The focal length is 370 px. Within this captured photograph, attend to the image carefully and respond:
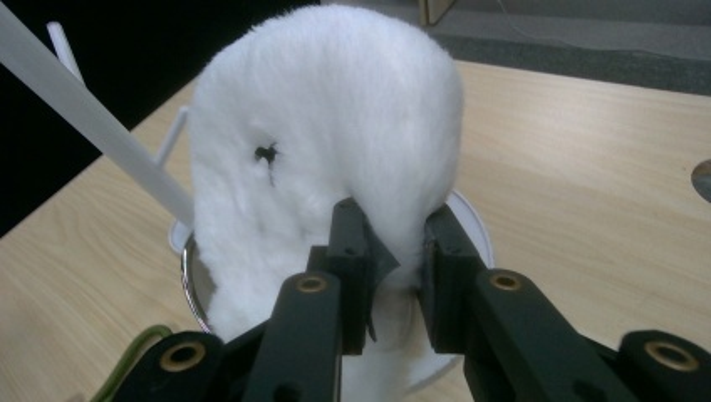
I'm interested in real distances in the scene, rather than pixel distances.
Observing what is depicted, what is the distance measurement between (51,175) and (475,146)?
558 millimetres

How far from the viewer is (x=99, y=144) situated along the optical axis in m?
0.217

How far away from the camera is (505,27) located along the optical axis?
151.3 centimetres

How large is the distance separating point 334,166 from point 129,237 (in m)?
0.298

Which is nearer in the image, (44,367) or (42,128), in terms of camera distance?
(44,367)

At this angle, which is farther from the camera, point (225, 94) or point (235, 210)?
point (235, 210)

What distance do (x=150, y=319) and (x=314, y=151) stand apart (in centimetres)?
23.4

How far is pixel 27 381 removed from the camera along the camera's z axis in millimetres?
266

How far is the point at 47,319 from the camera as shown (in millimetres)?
296

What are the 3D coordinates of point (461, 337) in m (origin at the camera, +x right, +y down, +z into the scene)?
(0.024, 0.030, 0.081)

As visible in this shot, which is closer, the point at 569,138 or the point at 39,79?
the point at 39,79

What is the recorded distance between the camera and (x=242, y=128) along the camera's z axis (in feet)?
0.450

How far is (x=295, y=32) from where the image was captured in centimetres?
11.2

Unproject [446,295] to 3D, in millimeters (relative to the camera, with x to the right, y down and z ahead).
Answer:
(20, 21, 79)

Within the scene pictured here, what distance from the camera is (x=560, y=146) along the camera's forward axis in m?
0.277

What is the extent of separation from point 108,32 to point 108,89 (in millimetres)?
80

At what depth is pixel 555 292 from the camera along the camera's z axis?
8.51 inches
